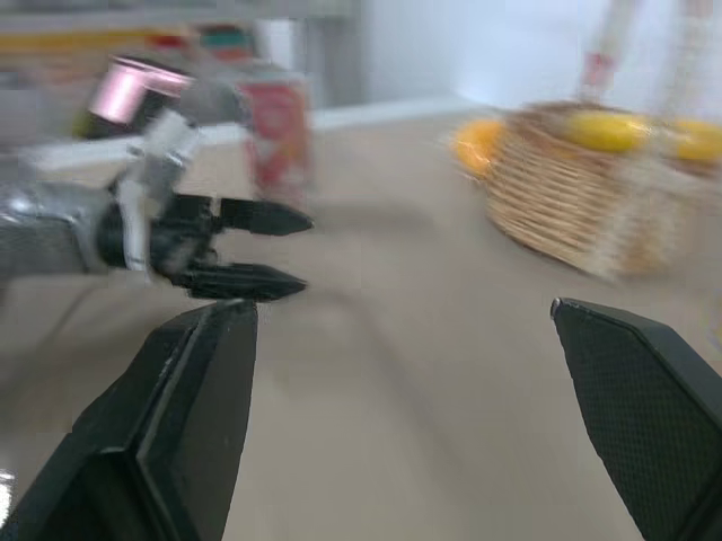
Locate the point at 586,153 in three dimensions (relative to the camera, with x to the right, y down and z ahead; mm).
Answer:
(184, -98, 367)

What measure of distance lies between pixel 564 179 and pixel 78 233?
0.38 m

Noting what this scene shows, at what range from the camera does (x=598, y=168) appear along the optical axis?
14.28 inches

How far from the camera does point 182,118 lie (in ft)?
1.09

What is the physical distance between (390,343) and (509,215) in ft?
0.66

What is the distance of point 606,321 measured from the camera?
82mm

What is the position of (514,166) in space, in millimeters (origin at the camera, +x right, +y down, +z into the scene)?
(147, -102, 431)

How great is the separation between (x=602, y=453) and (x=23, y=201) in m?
0.34

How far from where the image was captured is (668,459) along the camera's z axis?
6.5cm

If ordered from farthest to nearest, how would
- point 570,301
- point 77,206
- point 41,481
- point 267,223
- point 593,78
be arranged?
point 593,78 → point 267,223 → point 77,206 → point 570,301 → point 41,481

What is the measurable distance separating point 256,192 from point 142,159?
0.572 ft

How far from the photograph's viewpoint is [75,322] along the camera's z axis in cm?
34.8

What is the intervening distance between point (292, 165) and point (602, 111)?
0.31 metres

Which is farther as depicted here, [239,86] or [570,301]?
[239,86]

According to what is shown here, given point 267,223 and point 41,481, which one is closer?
point 41,481

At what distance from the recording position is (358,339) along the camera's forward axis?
331 mm

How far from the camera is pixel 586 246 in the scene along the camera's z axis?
0.39m

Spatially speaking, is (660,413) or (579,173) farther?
(579,173)

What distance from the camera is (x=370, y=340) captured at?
13.00 inches

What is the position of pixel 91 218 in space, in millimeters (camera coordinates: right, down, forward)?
(-179, -35, 289)

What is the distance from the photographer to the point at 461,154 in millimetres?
569

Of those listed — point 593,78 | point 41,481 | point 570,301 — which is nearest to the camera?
point 41,481

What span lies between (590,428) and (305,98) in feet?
1.34
